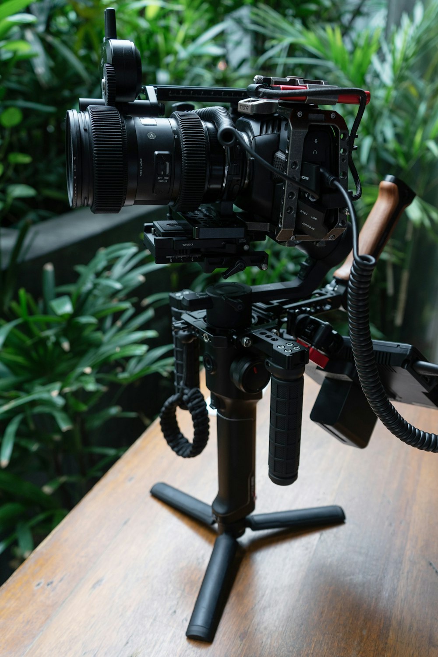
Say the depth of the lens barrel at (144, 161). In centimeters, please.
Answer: Approx. 60.8 centimeters
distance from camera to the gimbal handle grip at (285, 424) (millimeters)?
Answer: Approx. 635 millimeters
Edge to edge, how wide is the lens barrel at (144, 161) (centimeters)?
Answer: Approx. 7.2 centimeters
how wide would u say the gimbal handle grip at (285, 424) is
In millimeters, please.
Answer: Approx. 26 millimeters
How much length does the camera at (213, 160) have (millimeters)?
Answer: Approx. 244 millimeters
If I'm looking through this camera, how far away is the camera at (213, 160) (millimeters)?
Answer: Approx. 625 millimeters
